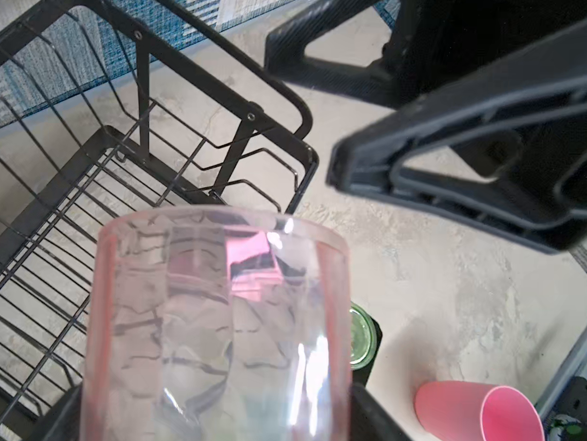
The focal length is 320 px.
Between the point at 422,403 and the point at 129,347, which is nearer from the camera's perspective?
the point at 129,347

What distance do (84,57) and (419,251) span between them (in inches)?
22.36

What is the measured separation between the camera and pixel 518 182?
0.119m

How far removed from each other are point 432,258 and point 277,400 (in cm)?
55.1

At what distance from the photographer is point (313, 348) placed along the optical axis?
0.246 feet

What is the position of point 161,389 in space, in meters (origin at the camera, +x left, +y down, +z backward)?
(0.027, 0.032, -0.061)

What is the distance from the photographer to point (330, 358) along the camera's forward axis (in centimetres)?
7.9

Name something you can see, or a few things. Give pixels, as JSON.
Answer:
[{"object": "reddish-pink cup", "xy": [215, 340]}, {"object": "dish rack", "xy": [16, 233]}]

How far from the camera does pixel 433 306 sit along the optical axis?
0.549 metres

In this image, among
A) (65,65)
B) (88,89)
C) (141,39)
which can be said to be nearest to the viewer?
(141,39)

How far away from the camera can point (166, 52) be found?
0.677ft

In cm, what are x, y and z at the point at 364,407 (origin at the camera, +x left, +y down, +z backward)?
(-1.6, 4.4, -8.8)

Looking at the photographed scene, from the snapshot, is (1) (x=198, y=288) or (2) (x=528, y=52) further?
(2) (x=528, y=52)

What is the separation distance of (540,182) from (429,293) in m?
0.470

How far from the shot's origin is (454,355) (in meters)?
0.539

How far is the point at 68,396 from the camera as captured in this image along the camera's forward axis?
0.074m

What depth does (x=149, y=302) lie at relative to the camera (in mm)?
65

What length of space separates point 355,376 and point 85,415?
352 millimetres
